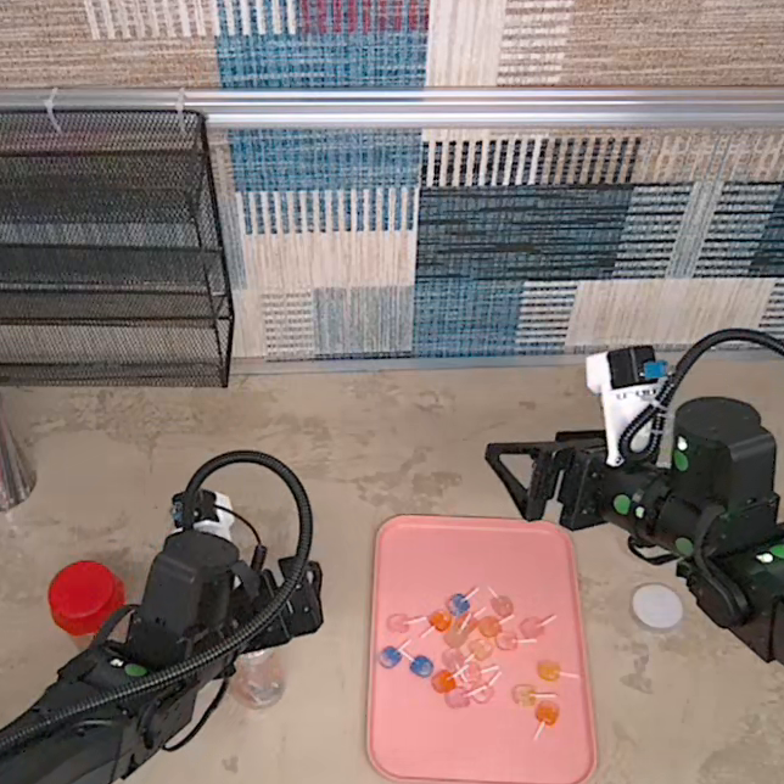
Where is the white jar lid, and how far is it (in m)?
(653, 605), 0.998 m
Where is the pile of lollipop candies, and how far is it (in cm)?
(471, 647), 96.8 cm
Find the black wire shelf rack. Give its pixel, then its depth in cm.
(54, 247), 112.5 cm
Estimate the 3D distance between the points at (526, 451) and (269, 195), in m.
0.509
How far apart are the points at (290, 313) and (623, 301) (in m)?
0.439
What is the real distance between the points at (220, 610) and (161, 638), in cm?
5.0
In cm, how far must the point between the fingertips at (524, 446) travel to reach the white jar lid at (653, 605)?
29.9
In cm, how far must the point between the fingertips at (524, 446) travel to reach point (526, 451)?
8.4
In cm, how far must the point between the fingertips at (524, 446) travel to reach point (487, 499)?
28.1
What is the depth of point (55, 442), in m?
1.166
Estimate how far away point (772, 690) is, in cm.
94.1
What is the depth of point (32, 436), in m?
1.172
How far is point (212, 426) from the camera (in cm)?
117.8
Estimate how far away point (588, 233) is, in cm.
113.5
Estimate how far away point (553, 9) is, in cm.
90.5
